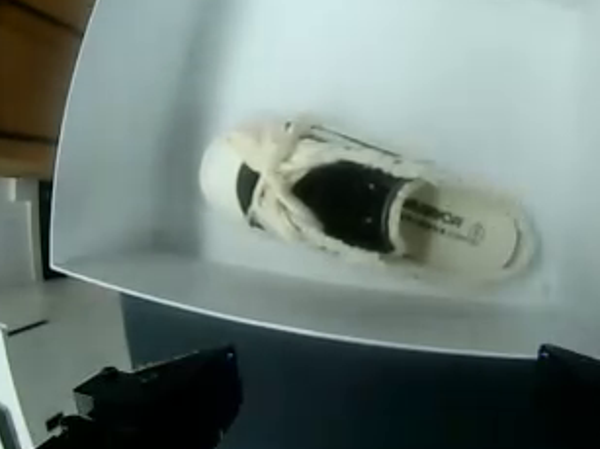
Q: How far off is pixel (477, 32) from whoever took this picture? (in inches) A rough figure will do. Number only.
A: 12
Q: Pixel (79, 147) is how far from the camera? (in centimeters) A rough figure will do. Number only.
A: 26
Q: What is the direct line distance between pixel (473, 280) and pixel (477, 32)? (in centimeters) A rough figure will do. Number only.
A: 22
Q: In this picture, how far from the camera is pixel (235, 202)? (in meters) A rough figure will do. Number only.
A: 0.31
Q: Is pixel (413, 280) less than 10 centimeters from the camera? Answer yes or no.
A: no
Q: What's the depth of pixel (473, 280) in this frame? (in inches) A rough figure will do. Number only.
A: 12
